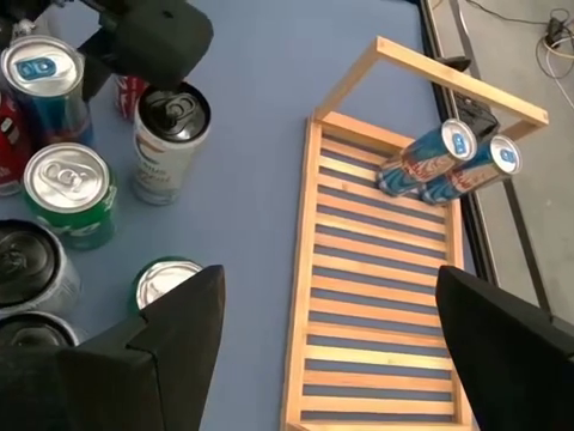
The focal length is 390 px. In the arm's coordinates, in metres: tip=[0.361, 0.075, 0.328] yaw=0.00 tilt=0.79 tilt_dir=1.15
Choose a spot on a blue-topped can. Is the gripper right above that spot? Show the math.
Blue-topped can: at (494, 163)
Where the gripper would land: (189, 336)
Error right in the picture ≈ 0.321 m
Error up in the picture ≈ 0.200 m
Picture right, in the arm's axes = (cos(yaw), sin(yaw)) = (cos(0.00), sin(0.00)) = (1.000, 0.000)
Picture up, in the arm's axes = (-sin(yaw), cos(yaw)) = (0.000, 1.000)
Move = error right * picture right + error up * picture up = 0.321 * (1.000, 0.000) + 0.200 * (0.000, 1.000) = (0.321, 0.200) m
Goal = tip + move = (0.361, 0.075) + (0.321, 0.200) = (0.682, 0.275) m
Length of the move = sqrt(0.321^2 + 0.200^2) = 0.378 m
Lined up (within 0.02 m)? 0.378 >= 0.02, so no
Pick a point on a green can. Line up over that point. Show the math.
Green can: at (69, 181)
Where the gripper would land: (189, 336)
Error right in the picture ≈ -0.109 m
Error up in the picture ≈ 0.099 m
Picture right, in the arm's axes = (cos(yaw), sin(yaw)) = (cos(0.00), sin(0.00)) = (1.000, 0.000)
Picture up, in the arm's axes = (-sin(yaw), cos(yaw)) = (0.000, 1.000)
Move = error right * picture right + error up * picture up = -0.109 * (1.000, 0.000) + 0.099 * (0.000, 1.000) = (-0.109, 0.099) m
Goal = tip + move = (0.361, 0.075) + (-0.109, 0.099) = (0.252, 0.174) m
Length of the move = sqrt((-0.109)^2 + 0.099^2) = 0.147 m
Already lined up (within 0.02 m)? 0.147 >= 0.02, so no
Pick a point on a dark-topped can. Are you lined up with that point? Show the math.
Dark-topped can: at (13, 275)
Where the gripper would land: (189, 336)
Error right in the picture ≈ -0.122 m
Error up in the picture ≈ 0.024 m
Picture right, in the arm's axes = (cos(yaw), sin(yaw)) = (cos(0.00), sin(0.00)) = (1.000, 0.000)
Picture up, in the arm's axes = (-sin(yaw), cos(yaw)) = (0.000, 1.000)
Move = error right * picture right + error up * picture up = -0.122 * (1.000, 0.000) + 0.024 * (0.000, 1.000) = (-0.122, 0.024) m
Goal = tip + move = (0.361, 0.075) + (-0.122, 0.024) = (0.239, 0.099) m
Length of the move = sqrt((-0.122)^2 + 0.024^2) = 0.124 m
Lined up (within 0.02 m)? 0.124 >= 0.02, so no
